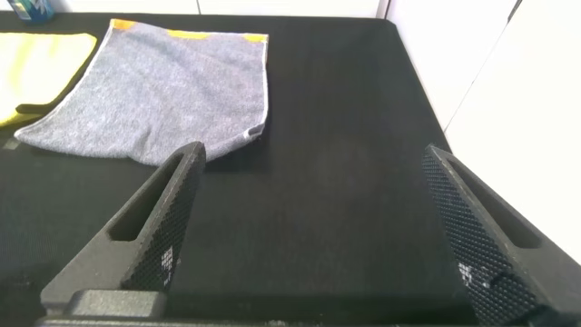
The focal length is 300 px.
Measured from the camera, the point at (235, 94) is 47 cm away.
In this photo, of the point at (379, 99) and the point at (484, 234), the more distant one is the point at (379, 99).
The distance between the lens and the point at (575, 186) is 25 cm.
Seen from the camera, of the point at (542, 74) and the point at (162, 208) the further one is the point at (542, 74).
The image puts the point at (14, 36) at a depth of 57 cm.
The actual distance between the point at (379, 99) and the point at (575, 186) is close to 28 cm.
